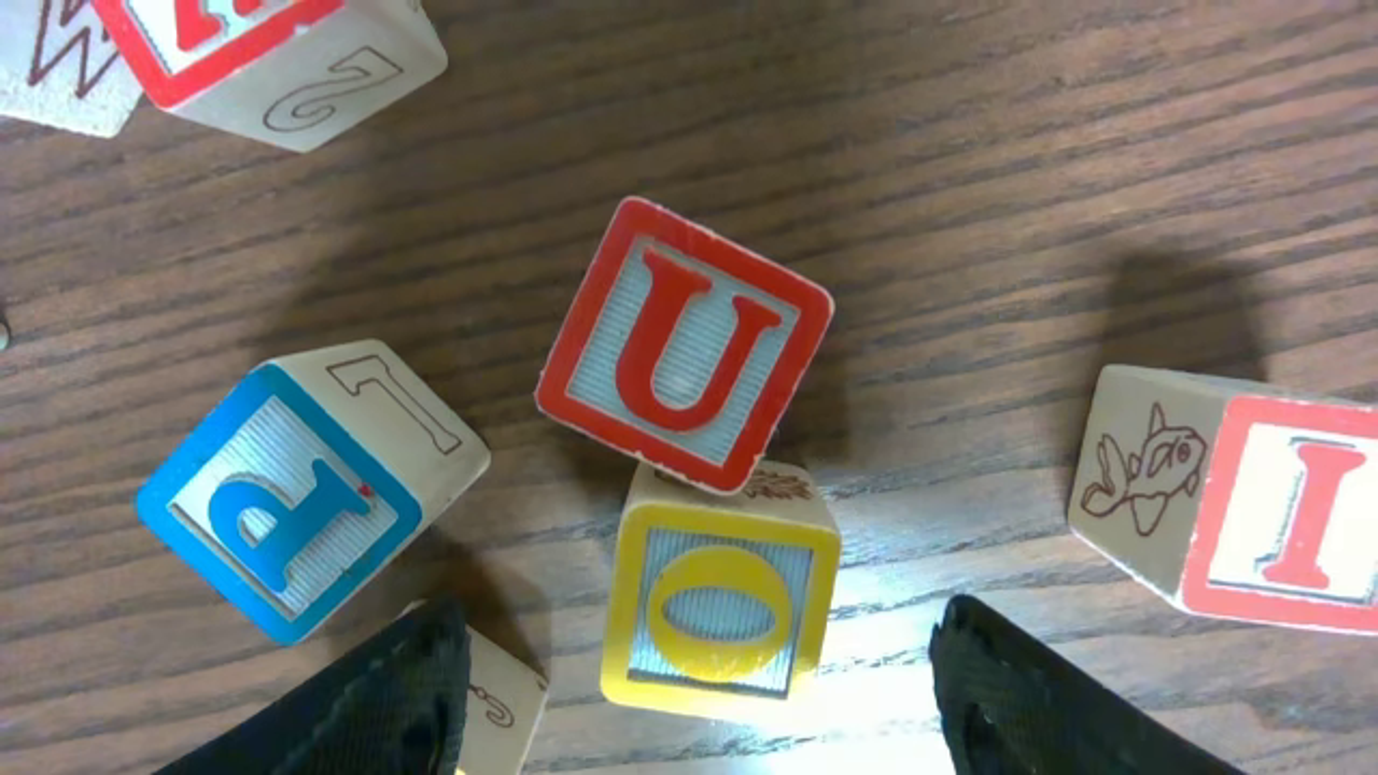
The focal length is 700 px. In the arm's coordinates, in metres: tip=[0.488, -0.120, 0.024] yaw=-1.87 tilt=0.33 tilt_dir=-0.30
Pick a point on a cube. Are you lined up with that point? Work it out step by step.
Cube: pixel (720, 599)
Spot straight below the gripper: (687, 635)
Error right in the image ≈ 0.004 m
Error up in the image ≈ 0.005 m
Image right, in the arm's axes = (cos(yaw), sin(yaw)) = (cos(-1.87), sin(-1.87)) = (-0.295, -0.956)
Image up, in the arm's axes = (-sin(yaw), cos(yaw)) = (0.956, -0.295)
Move = error right · image right + error up · image up = 0.004 · (-0.295, -0.956) + 0.005 · (0.956, -0.295) = (0.004, -0.005) m
New position = tip + move = (0.488, -0.120) + (0.004, -0.005) = (0.492, -0.125) m
Length of the move = √(0.004² + (-0.005)²) = 0.006 m
Lined up (within 0.02 m)? 0.006 < 0.02, so yes
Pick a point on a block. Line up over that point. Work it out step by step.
Block: pixel (1228, 470)
Spot straight below the gripper: (687, 635)
Error right in the image ≈ 0.070 m
Error up in the image ≈ 0.024 m
Image right, in the arm's axes = (cos(yaw), sin(yaw)) = (cos(-1.87), sin(-1.87)) = (-0.295, -0.956)
Image up, in the arm's axes = (-sin(yaw), cos(yaw)) = (0.956, -0.295)
Move = error right · image right + error up · image up = 0.070 · (-0.295, -0.956) + 0.024 · (0.956, -0.295) = (0.002, -0.074) m
New position = tip + move = (0.488, -0.120) + (0.002, -0.074) = (0.490, -0.194) m
Length of the move = √(0.002² + (-0.074)²) = 0.074 m
Lined up before the move (within 0.02 m)? 0.074 ≥ 0.02, so no
